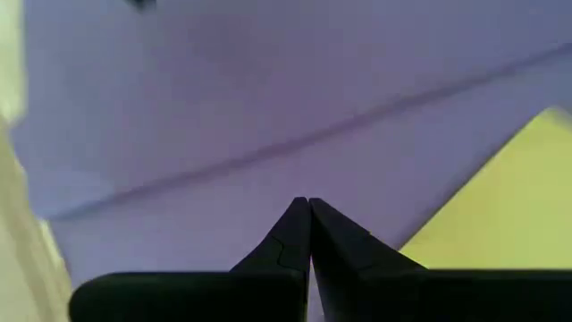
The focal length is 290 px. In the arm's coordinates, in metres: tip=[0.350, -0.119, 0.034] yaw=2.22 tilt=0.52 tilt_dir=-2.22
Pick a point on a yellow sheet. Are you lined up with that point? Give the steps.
Yellow sheet: pixel (501, 227)
Where the gripper would land: (319, 210)
Gap right in the image ≈ 0.088 m
Gap up in the image ≈ -0.008 m
Image right, in the arm's axes = (cos(yaw), sin(yaw)) = (cos(2.22), sin(2.22)) = (-0.605, 0.797)
Image up, in the arm's axes = (-sin(yaw), cos(yaw)) = (-0.797, -0.605)
Move = gap right × image right + gap up × image up = 0.088 × (-0.605, 0.797) + (-0.008) × (-0.797, -0.605) = (-0.047, 0.075) m
New position = tip + move = (0.350, -0.119) + (-0.047, 0.075) = (0.303, -0.044) m
Length of the move = √((-0.047)² + 0.075²) = 0.089 m
Lined up (within 0.02 m)? 0.089 ≥ 0.02, so no
